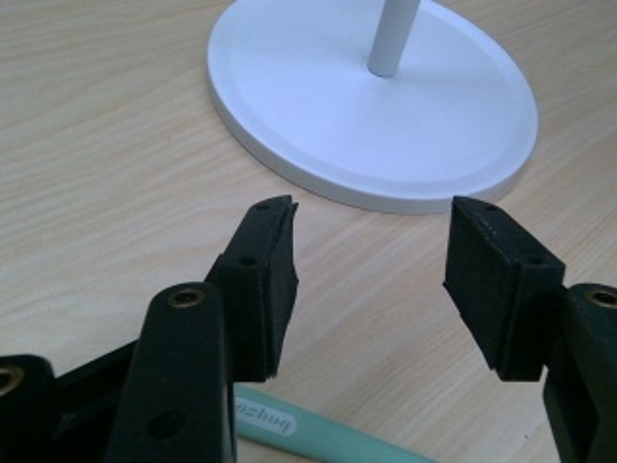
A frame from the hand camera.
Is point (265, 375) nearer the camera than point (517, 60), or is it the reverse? point (265, 375)
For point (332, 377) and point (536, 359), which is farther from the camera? point (332, 377)
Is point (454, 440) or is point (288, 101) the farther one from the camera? point (288, 101)
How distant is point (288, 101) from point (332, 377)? about 14.6cm
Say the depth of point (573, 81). about 30.5cm
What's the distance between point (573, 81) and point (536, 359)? about 30.9cm
